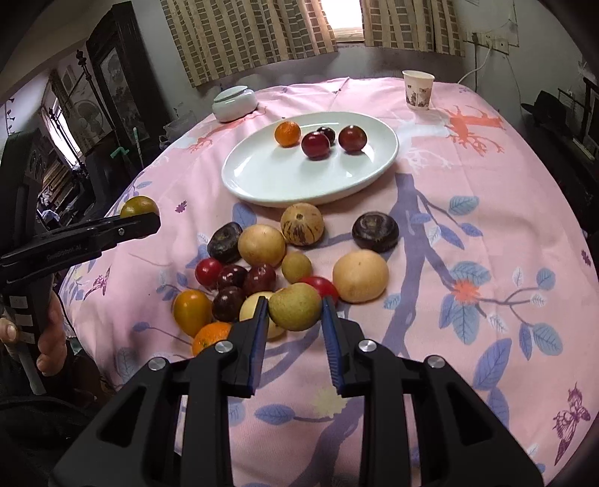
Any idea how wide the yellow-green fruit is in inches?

Around 1.1 inches

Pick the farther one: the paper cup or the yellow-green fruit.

The paper cup

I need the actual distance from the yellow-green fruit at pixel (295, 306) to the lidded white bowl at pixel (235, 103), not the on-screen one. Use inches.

Around 25.0 inches

